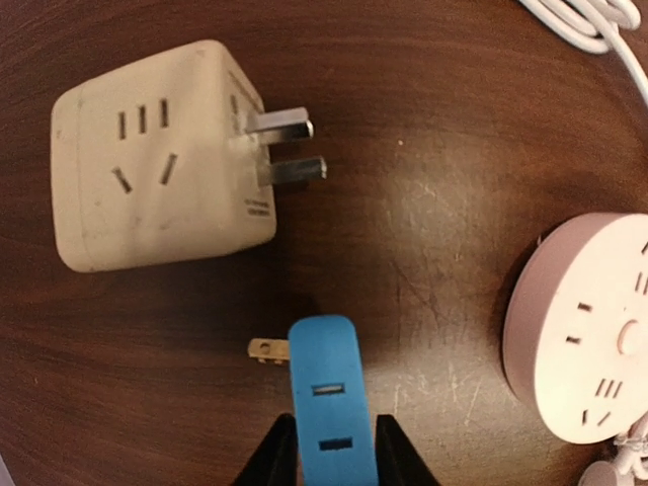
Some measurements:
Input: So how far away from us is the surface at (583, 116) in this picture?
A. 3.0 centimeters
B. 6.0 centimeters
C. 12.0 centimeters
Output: C.
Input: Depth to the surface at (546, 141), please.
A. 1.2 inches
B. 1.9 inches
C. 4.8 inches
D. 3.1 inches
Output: C.
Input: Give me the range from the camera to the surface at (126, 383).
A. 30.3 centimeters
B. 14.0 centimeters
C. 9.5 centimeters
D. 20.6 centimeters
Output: B.
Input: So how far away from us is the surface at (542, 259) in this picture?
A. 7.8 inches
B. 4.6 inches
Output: B.
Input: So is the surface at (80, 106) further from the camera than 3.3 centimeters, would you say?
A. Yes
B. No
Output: A.
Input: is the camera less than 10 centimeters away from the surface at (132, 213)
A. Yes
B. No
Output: A.
